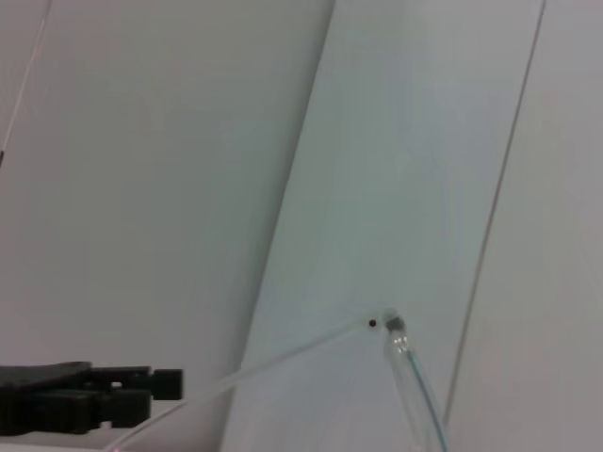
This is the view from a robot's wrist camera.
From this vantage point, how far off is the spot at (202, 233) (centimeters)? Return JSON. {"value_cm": 78.3}
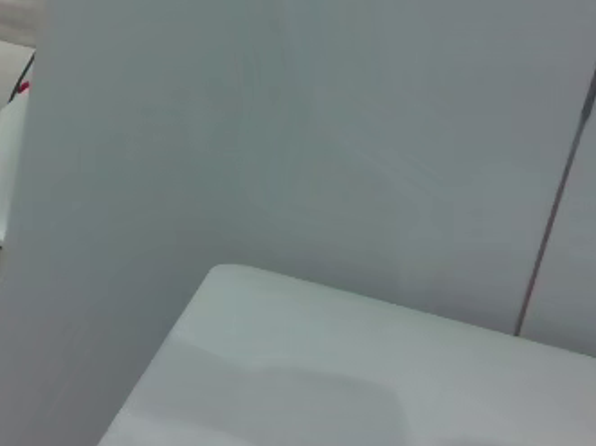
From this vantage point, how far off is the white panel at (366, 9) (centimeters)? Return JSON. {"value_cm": 72.8}
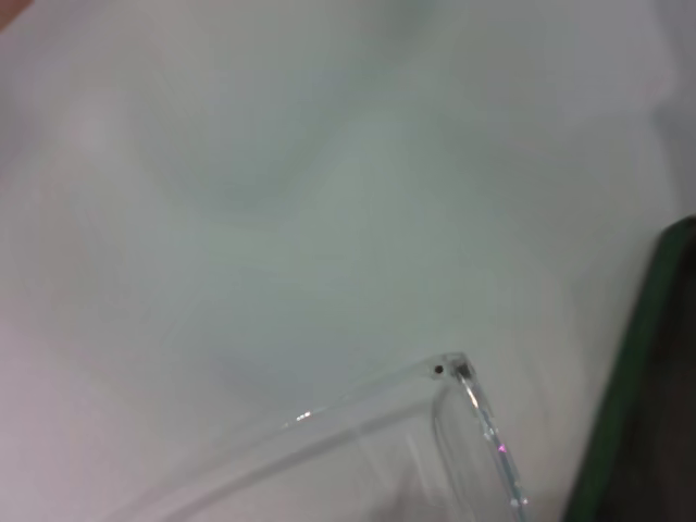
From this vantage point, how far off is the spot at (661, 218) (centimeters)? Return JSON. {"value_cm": 29.8}
